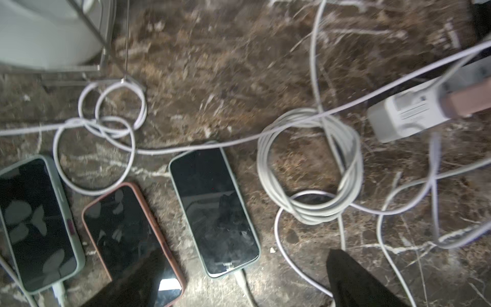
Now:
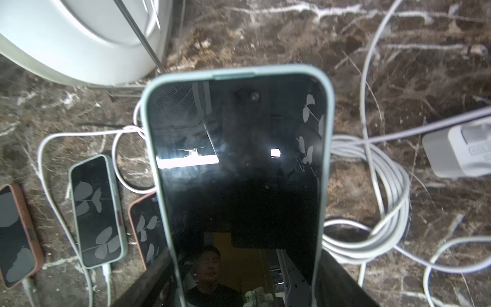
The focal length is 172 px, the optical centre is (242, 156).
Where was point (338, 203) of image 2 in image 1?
[304, 176]
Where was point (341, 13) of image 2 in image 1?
[291, 1]
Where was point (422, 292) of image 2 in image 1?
[376, 241]
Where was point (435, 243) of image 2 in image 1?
[383, 198]
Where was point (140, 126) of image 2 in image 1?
[88, 118]
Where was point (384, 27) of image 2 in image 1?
[329, 13]
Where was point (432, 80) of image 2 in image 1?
[370, 61]
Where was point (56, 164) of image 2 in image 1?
out of view
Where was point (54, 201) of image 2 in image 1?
out of view
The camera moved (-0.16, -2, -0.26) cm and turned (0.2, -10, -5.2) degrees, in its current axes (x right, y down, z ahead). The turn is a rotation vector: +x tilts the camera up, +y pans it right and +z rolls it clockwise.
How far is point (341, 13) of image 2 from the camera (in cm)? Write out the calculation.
Match in image 1: (291, 1)
Lens distortion: small, but non-square pixels can throw off triangulation
Estimated depth ≈ 23.6 cm
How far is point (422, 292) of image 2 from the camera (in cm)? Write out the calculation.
Match in image 1: (376, 241)
Lens distortion: small, but non-square pixels can throw off triangulation
Estimated depth ≈ 18.5 cm
